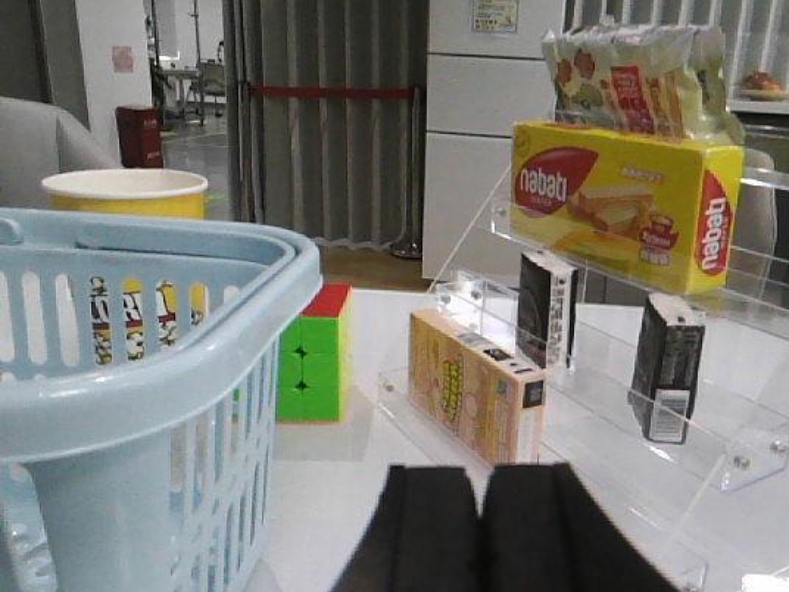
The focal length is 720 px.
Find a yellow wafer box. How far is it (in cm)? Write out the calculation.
Pixel: (639, 206)
Opposite edges: (613, 270), (630, 134)
Apparent size = √((630 - 613)² + (270 - 134)²) = 137 px
Actual size ≈ 9.3 cm
Depth = focal length · actual size / apparent size = 720 · 9.3 / 137 = 48.9 cm
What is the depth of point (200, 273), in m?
0.399
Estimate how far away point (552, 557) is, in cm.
9.1
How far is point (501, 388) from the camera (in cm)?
48.5
